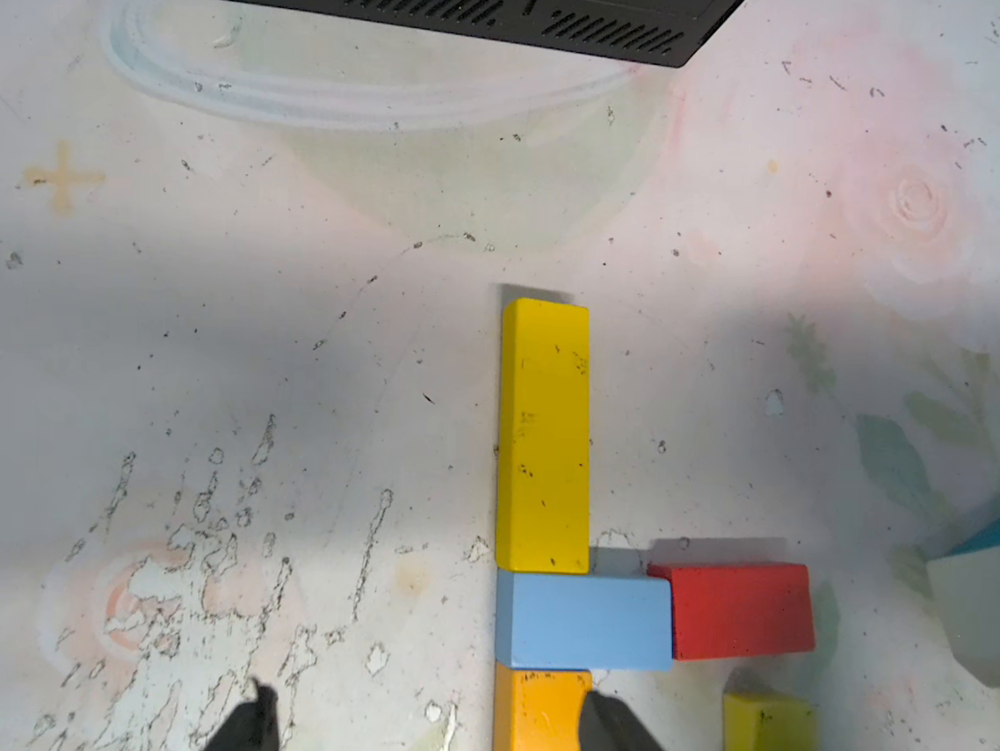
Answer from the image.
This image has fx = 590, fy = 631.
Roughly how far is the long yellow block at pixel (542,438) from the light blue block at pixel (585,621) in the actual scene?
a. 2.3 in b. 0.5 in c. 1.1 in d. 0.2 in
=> a. 2.3 in
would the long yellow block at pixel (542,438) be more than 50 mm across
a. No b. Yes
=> a. No
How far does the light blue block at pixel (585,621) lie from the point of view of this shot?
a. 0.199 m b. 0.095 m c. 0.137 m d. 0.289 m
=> a. 0.199 m
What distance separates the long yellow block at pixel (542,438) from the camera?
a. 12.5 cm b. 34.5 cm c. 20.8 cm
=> c. 20.8 cm
